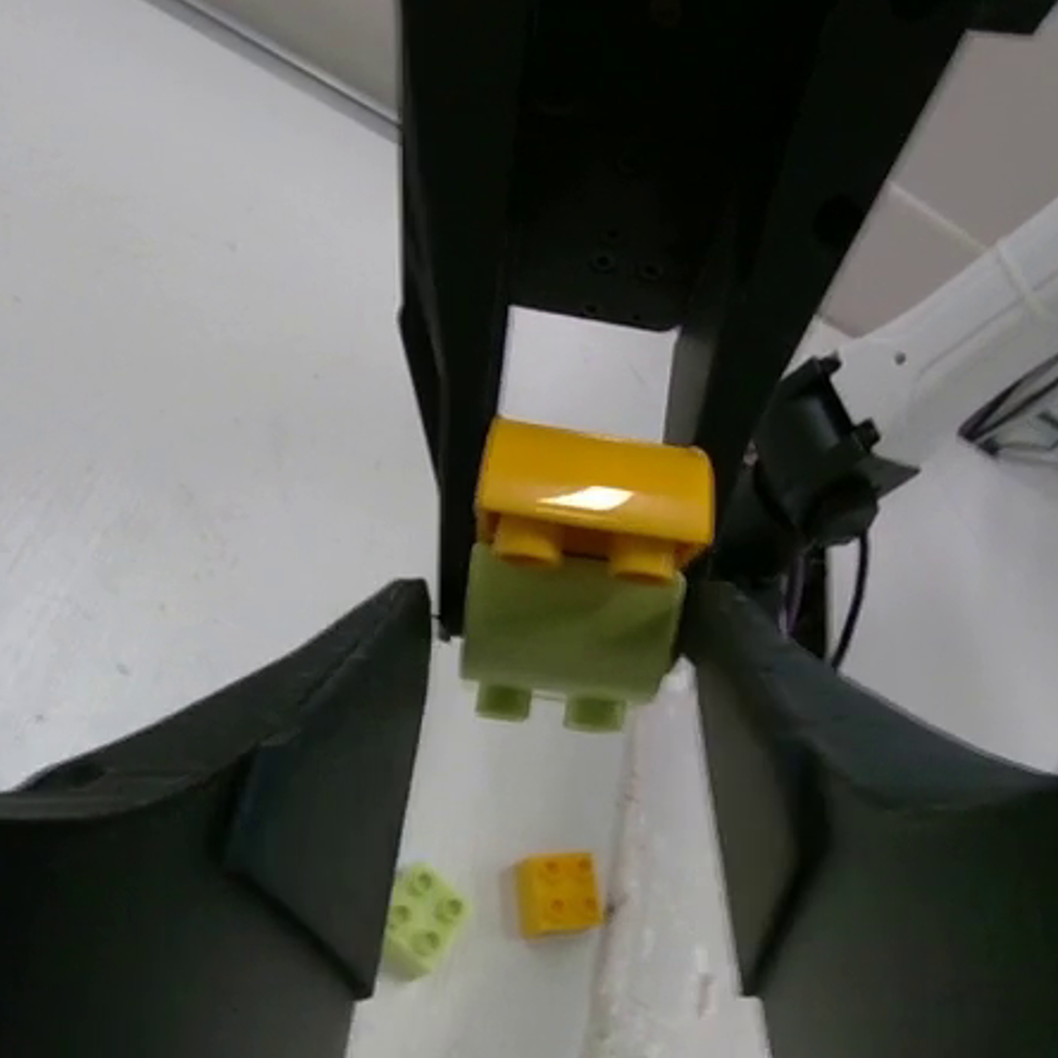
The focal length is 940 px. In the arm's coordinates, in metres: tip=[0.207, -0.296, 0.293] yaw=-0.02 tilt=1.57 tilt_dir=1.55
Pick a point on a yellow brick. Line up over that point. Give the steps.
Yellow brick: pixel (561, 890)
Where the gripper would land: (554, 601)
Error right in the image ≈ 0.129 m
Error up in the image ≈ 0.044 m, after correcting for the viewing angle (in raw pixels, the point is below the landing spot)
Image right, in the arm's axes = (cos(yaw), sin(yaw)) = (cos(-0.02), sin(-0.02)) = (1.000, -0.020)
Image up, in the arm's axes = (-sin(yaw), cos(yaw)) = (0.020, 1.000)
Move = error right * image right + error up * image up = 0.129 * (1.000, -0.020) + 0.044 * (0.020, 1.000) = (0.130, 0.041) m
Target = tip + move = (0.207, -0.296) + (0.130, 0.041) = (0.337, -0.255) m
Length of the move = sqrt(0.130^2 + 0.041^2) = 0.136 m
Lined up before moving (within 0.02 m)? 0.136 >= 0.02, so no
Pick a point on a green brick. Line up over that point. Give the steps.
Green brick: pixel (427, 909)
Where the gripper would land: (554, 601)
Error right in the image ≈ 0.068 m, after correcting for the viewing angle (in raw pixels, the point is left of the landing spot)
Error up in the image ≈ 0.027 m, after correcting for the viewing angle (in raw pixels, the point is below the landing spot)
Image right, in the arm's axes = (cos(yaw), sin(yaw)) = (cos(-0.02), sin(-0.02)) = (1.000, -0.020)
Image up, in the arm's axes = (-sin(yaw), cos(yaw)) = (0.020, 1.000)
Move = error right * image right + error up * image up = 0.068 * (1.000, -0.020) + 0.027 * (0.020, 1.000) = (0.069, 0.026) m
Target = tip + move = (0.207, -0.296) + (0.069, 0.026) = (0.276, -0.270) m
Length of the move = sqrt(0.069^2 + 0.026^2) = 0.074 m
Lined up before moving (within 0.02 m)? 0.074 >= 0.02, so no
